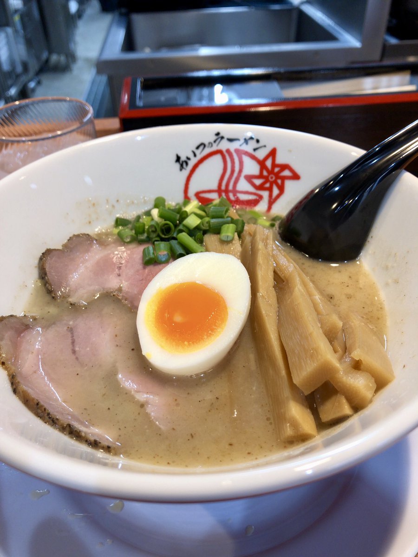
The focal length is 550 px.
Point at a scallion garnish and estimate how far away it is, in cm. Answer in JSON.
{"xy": [185, 226], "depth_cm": 25.1}
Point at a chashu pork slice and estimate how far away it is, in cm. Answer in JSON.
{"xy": [96, 269], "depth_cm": 24.4}
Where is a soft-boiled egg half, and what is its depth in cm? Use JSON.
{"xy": [193, 313], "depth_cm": 20.7}
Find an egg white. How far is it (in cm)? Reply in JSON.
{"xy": [213, 278], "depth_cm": 21.9}
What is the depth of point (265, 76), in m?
0.33
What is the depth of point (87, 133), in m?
0.29
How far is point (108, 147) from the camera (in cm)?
25.3
